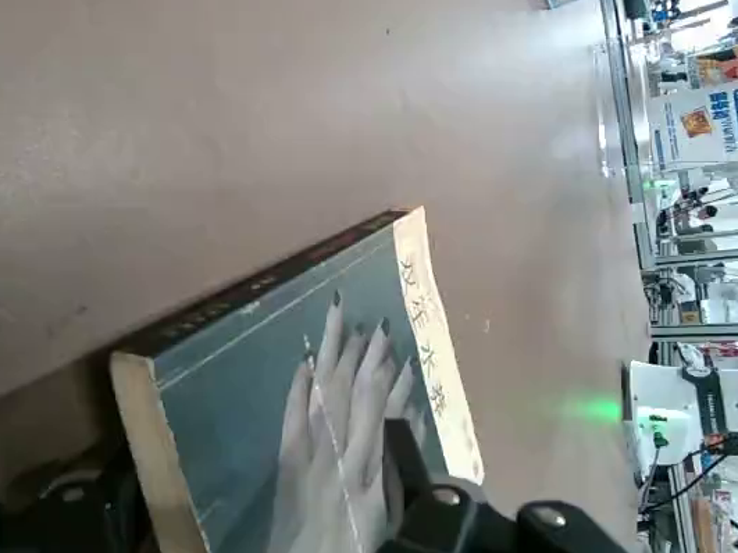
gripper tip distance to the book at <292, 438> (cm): 0.6
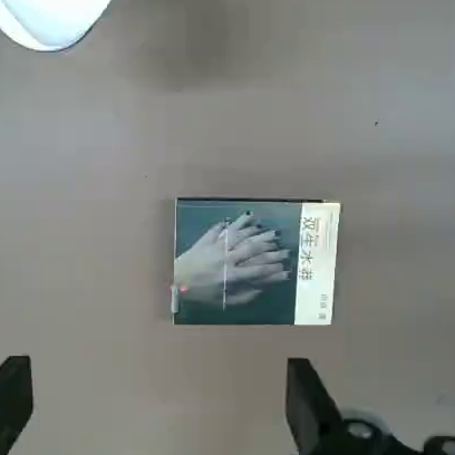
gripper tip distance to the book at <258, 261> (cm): 41.6
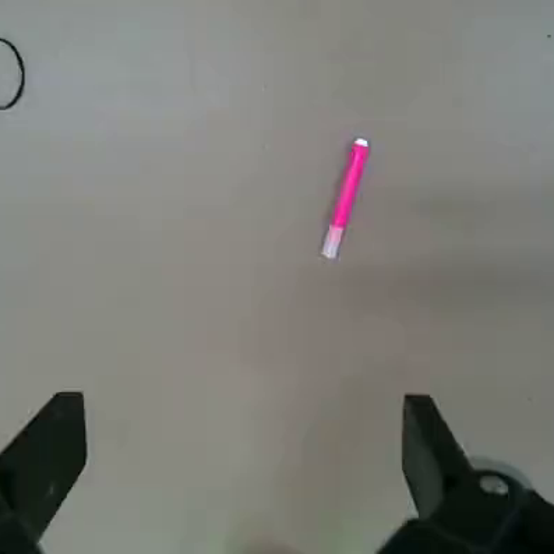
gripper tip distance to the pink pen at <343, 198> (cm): 44.5
